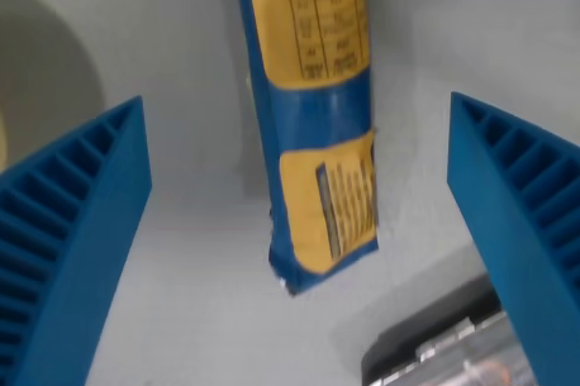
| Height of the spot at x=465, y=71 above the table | 0 centimeters |
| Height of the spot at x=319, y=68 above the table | 3 centimeters |
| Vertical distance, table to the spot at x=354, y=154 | 3 centimeters |
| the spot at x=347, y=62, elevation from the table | 3 centimeters |
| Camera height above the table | 24 centimeters |
